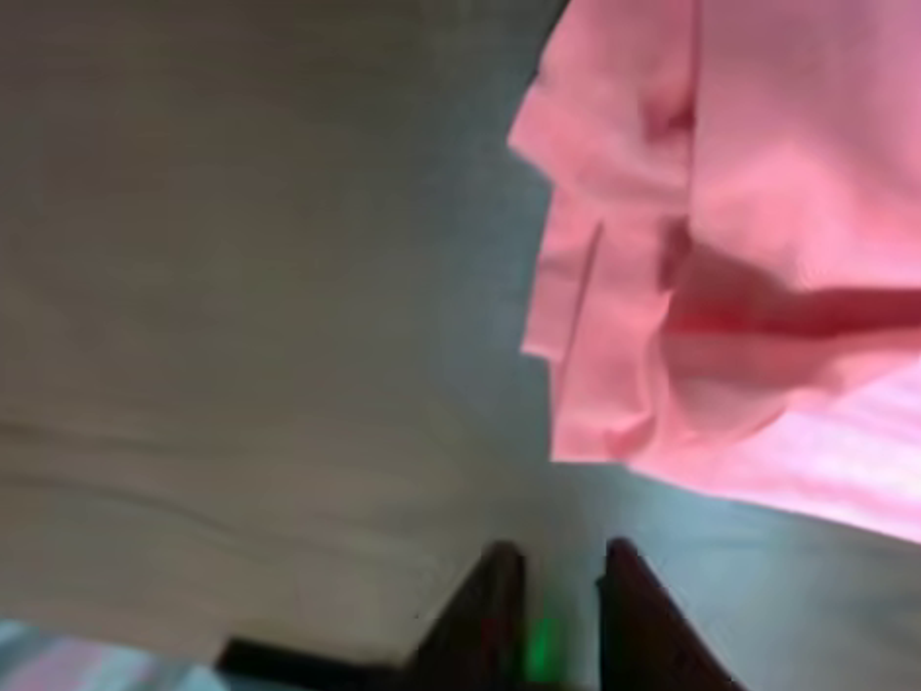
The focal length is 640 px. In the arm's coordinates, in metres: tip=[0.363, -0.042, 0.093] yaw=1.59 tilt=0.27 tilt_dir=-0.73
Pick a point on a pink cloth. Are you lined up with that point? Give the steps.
Pink cloth: pixel (849, 323)
Where the gripper would land: (611, 269)
Gap right in the image ≈ 0.055 m
Gap up in the image ≈ 0.004 m
Image right, in the arm's axes = (cos(yaw), sin(yaw)) = (cos(1.59), sin(1.59)) = (-0.019, 1.000)
Image up, in the arm's axes = (-sin(yaw), cos(yaw)) = (-1.000, -0.019)
Move = gap right · image right + gap up · image up = 0.055 · (-0.019, 1.000) + 0.004 · (-1.000, -0.019) = (-0.005, 0.055) m
New position = tip + move = (0.363, -0.042) + (-0.005, 0.055) = (0.358, 0.013) m
Distance to move = √((-0.005)² + 0.055²) = 0.055 m
Lined up (within 0.02 m)? 0.055 ≥ 0.02, so no
